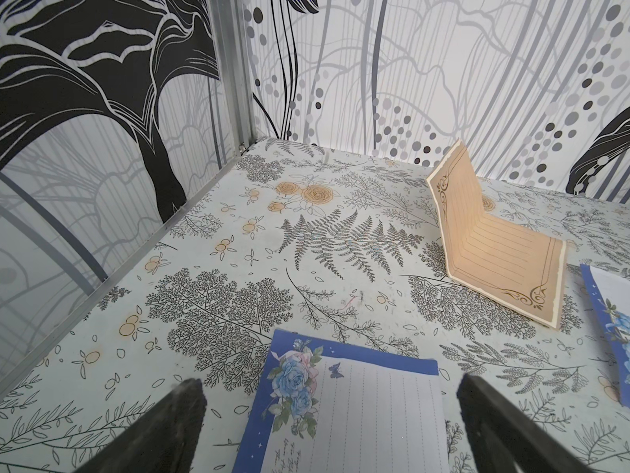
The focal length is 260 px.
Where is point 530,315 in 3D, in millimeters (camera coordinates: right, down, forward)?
(187, 64, 222)

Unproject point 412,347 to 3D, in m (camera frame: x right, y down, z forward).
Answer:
(0.077, 0.082, 0.205)

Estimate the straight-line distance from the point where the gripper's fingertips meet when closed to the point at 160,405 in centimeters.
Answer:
5.3

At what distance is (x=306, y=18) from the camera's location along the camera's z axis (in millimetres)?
368

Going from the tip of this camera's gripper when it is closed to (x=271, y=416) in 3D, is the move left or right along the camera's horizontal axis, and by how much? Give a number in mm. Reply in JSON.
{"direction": "left", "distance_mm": 32}

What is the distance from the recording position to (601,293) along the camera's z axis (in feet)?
0.784

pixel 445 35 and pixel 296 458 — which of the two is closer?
pixel 296 458

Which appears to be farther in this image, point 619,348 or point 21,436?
point 619,348

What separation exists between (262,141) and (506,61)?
363 millimetres

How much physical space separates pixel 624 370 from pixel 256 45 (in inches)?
20.86

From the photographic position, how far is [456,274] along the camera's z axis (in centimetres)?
25.8

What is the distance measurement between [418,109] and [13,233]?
0.465 metres

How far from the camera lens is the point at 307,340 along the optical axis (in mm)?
207

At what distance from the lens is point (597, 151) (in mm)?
359

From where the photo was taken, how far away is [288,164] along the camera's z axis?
402 mm

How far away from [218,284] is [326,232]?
0.122 m

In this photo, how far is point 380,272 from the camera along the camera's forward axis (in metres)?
0.258

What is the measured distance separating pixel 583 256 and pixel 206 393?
1.287 feet

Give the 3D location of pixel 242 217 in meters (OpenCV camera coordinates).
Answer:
(-0.083, -0.020, 0.312)

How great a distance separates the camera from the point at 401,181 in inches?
14.76

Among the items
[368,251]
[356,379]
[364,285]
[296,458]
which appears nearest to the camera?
[296,458]

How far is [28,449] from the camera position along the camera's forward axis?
0.524 feet

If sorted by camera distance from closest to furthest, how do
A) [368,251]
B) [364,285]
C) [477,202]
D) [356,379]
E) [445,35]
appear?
[356,379] < [364,285] < [368,251] < [477,202] < [445,35]

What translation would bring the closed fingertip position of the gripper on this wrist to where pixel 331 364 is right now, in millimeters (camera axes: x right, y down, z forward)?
(8, 37, 99)

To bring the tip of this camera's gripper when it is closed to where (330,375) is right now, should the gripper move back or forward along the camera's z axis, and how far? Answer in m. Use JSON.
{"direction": "forward", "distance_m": 0.094}

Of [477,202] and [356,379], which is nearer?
[356,379]

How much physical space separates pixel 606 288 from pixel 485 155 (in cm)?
23.1
